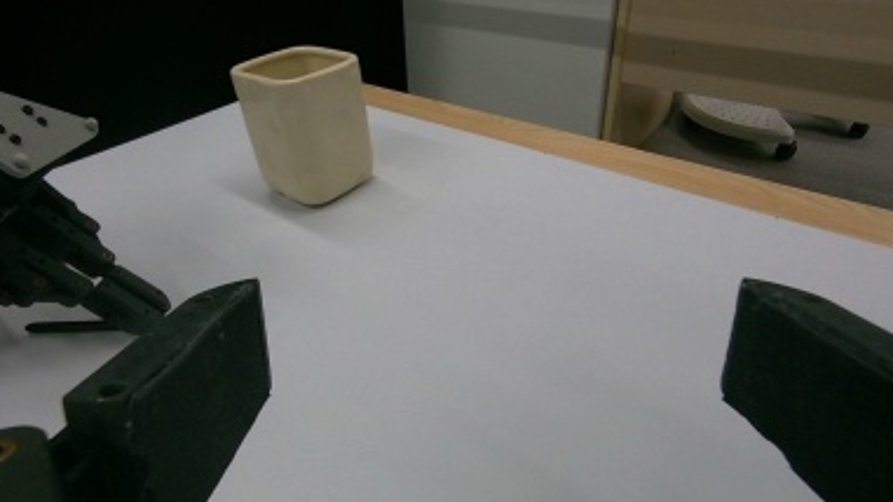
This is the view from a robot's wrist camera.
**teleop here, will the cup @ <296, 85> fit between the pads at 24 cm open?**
yes

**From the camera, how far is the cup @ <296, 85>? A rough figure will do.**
36 cm or so.

